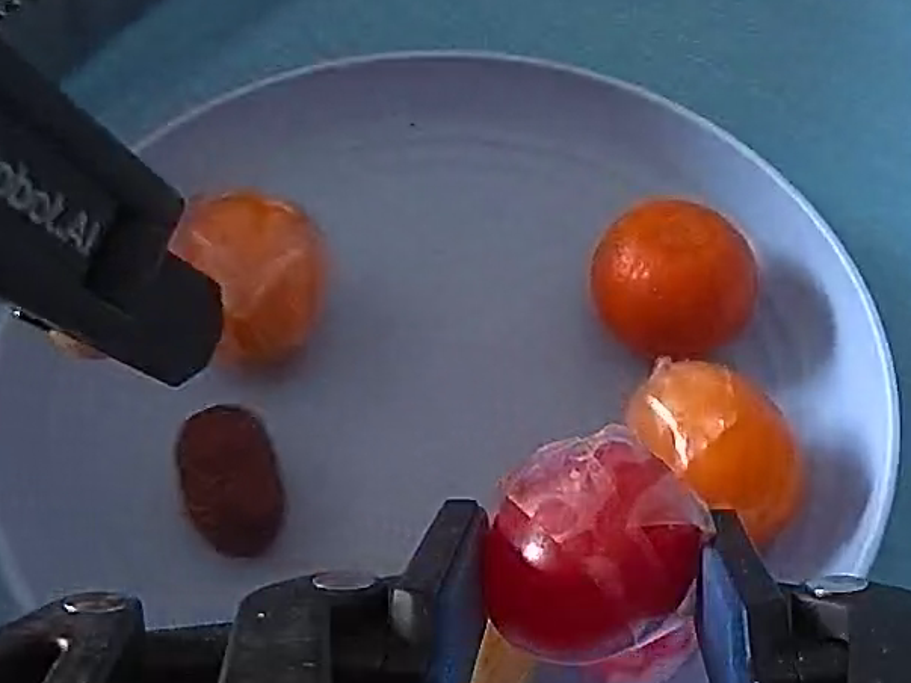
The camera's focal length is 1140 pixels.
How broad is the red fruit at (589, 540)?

27 mm.

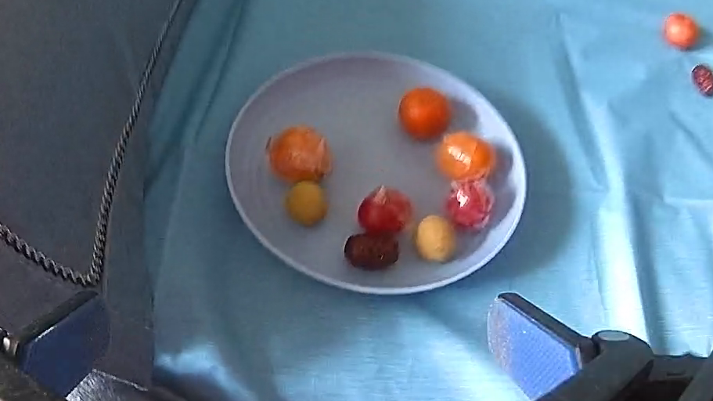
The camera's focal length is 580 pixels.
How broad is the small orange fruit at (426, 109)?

36 mm.

